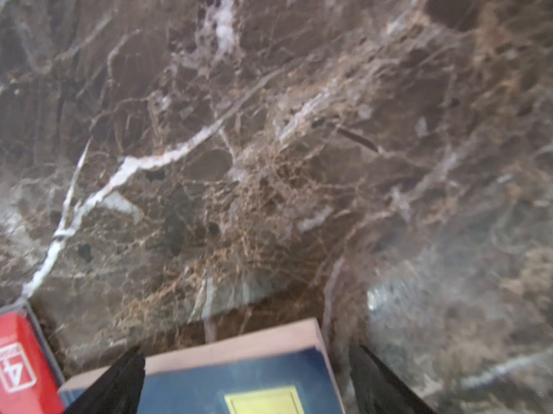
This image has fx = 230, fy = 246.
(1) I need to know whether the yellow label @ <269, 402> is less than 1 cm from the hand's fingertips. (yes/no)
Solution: no
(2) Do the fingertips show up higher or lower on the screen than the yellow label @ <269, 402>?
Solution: higher
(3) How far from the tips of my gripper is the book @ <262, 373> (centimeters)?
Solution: 1.3
